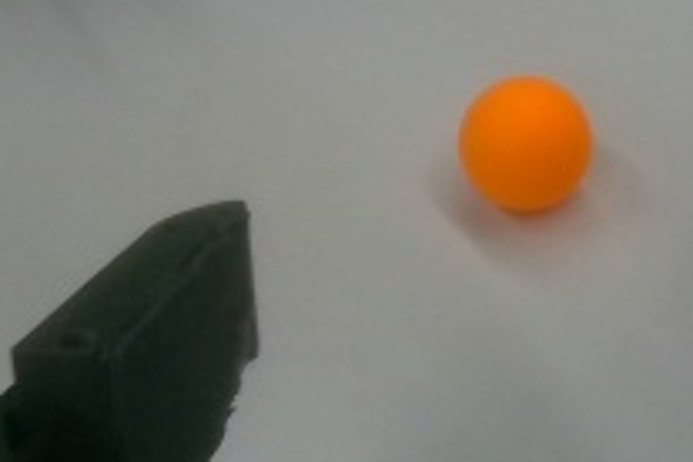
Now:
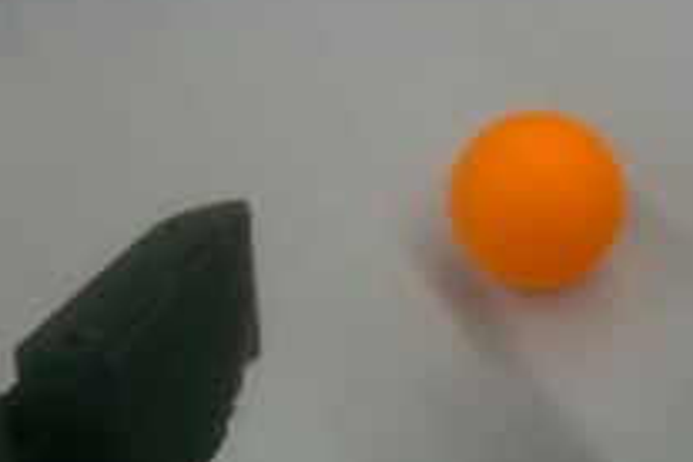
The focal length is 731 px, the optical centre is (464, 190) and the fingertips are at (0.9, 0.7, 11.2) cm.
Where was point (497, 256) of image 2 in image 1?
[494, 188]
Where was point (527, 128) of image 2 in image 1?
[518, 90]
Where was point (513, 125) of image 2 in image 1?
[508, 89]
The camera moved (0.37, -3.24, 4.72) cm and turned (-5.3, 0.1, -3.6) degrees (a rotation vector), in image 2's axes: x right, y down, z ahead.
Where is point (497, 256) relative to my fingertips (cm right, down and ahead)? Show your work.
In image 1: (494, 188)
Lens distortion: small
Corrected for the turn = (494, 188) rotated by (5.3, -0.1, 3.6) degrees = (495, 122)
Disparity in y = 122 - 256 = -134 px
Pixels from centre = 122 - 190 = -68 px
Depth = (focal length · move down - pixels from centre · move ahead) / disparity = (731 · (-3.24) - (-68) · 4.72) / (-134) = (-2368.44 - (-320.96)) / (-134) = -2047.48 / (-134) = 15.3 cm
Right of the camera = (x - centre x) · depth / focal length = (497 - 464) · 15.3 / 731 = 0.7 cm
Down from the camera = (y - centre y) · depth / focal length = (256 - 190) · 15.3 / 731 = 1.4 cm
Offset = (right, down, depth) - fingertips = (0.7, 1.4, 15.3) - (0.9, 0.7, 11.2) = (-0.2, 0.7, 4.1) cm
Is that point where the fingertips would close? no
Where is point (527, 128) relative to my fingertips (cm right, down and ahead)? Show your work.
In image 1: (518, 90)
Lens distortion: small
Corrected for the turn = (518, 90) rotated by (5.3, -0.1, 3.6) degrees = (526, 24)
Disparity in y = 24 - 128 = -104 px
Pixels from centre = 24 - 190 = -166 px
Depth = (focal length · move down - pixels from centre · move ahead) / disparity = (731 · (-3.24) - (-166) · 4.72) / (-104) = (-2368.44 - (-783.52)) / (-104) = -1584.92 / (-104) = 15.2 cm
Right of the camera = (x - centre x) · depth / focal length = (527 - 464) · 15.2 / 731 = 1.3 cm
Down from the camera = (y - centre y) · depth / focal length = (128 - 190) · 15.2 / 731 = -1.3 cm
Offset = (right, down, depth) - fingertips = (1.3, -1.3, 15.2) - (0.9, 0.7, 11.2) = (0.4, -2.0, 4.0) cm
Is that point where the fingertips would close? no
